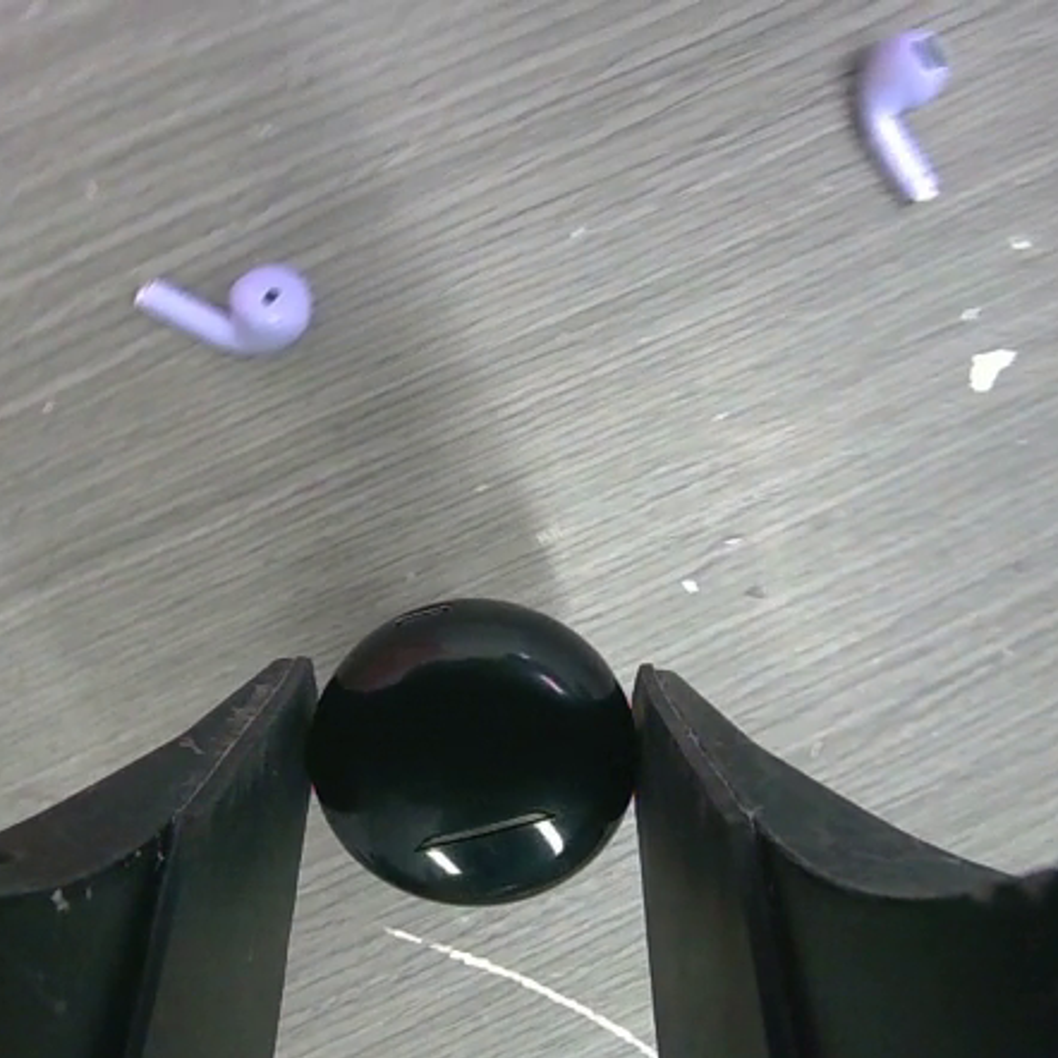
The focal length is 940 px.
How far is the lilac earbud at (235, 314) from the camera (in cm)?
18.4
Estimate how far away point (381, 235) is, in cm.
18.8
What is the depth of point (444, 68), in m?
0.185
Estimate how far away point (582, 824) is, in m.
0.135
